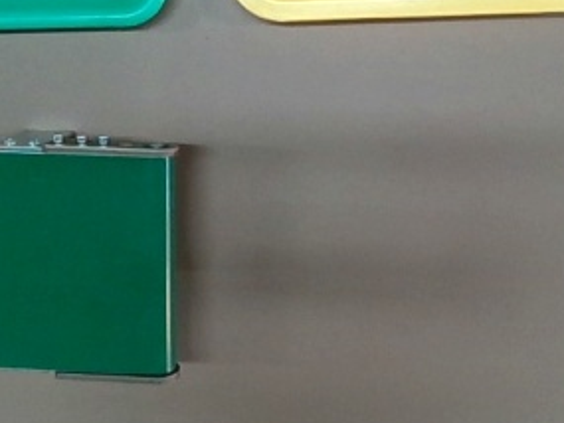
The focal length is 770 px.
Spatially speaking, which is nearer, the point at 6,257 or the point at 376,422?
the point at 6,257

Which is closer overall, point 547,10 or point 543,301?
point 547,10

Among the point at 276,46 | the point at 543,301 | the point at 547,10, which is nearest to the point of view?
the point at 547,10

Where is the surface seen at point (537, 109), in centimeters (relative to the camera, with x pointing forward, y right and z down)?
(52.2, 17.6, -7.0)

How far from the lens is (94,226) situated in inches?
19.41

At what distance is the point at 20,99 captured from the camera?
0.542 meters

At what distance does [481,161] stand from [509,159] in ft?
0.064

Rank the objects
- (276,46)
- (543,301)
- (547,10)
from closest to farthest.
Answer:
1. (547,10)
2. (276,46)
3. (543,301)

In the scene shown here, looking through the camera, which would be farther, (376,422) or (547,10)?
(376,422)

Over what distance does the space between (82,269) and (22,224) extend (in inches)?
1.86

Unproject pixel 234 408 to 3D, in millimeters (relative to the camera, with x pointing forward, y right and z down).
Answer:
(596, -36, 152)

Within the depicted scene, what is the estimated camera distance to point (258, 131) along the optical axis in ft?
1.764

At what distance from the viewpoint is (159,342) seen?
1.684 ft

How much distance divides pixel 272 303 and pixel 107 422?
0.165 meters

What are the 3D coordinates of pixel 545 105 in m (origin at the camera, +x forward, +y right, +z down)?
(0.521, 0.182, -0.073)

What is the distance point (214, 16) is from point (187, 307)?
0.698 feet

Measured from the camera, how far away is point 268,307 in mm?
572

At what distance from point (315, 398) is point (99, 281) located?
0.640 ft

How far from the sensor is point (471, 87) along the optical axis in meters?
0.521

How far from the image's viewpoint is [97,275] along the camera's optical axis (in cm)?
50.1

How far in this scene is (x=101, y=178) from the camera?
484mm

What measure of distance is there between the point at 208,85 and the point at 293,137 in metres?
0.069

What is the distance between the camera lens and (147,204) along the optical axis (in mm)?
489
